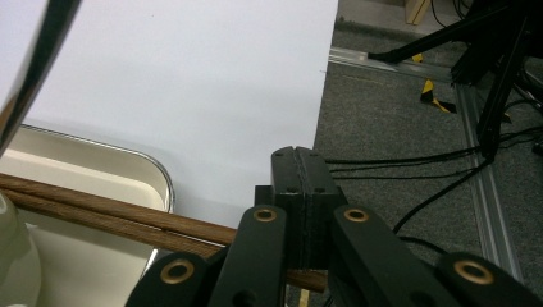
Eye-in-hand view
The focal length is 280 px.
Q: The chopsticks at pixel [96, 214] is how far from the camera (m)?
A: roughly 0.094 meters
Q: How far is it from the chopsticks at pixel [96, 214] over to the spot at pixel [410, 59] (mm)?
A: roughly 1300 millimeters
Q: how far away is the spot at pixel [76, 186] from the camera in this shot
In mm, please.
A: roughly 141 millimeters
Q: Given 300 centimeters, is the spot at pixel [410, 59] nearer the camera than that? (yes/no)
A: yes
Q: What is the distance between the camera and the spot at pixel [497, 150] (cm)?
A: roughly 94.1 centimeters
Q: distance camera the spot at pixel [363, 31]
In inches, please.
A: roughly 48.8 inches
